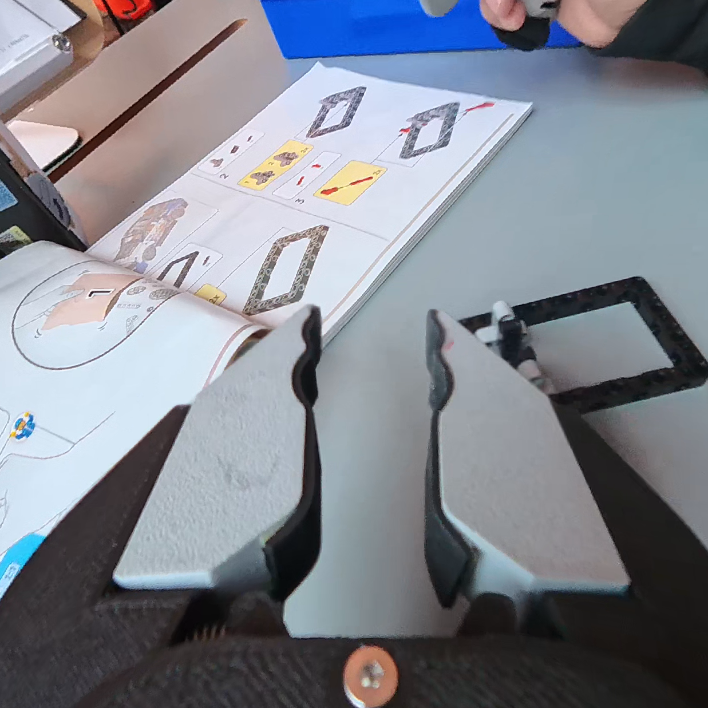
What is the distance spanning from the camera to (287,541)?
70 mm

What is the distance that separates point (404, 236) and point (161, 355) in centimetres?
13.9

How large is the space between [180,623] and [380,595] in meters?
0.115

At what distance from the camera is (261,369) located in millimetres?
105

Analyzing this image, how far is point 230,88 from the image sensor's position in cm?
43.1

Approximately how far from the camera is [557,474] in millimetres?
77

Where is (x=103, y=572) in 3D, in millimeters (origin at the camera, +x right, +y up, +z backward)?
(-34, -30, -66)

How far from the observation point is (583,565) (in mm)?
63

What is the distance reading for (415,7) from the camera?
14.22 inches

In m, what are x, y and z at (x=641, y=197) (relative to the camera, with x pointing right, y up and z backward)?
(0.154, 0.083, -0.238)

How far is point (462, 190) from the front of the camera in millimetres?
272

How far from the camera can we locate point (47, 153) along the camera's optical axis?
0.422m

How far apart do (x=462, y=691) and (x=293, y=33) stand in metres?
0.495

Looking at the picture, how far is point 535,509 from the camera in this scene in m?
0.071

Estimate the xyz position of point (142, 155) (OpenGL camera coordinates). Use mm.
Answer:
(-172, 163, -388)

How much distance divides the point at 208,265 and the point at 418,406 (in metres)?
0.155
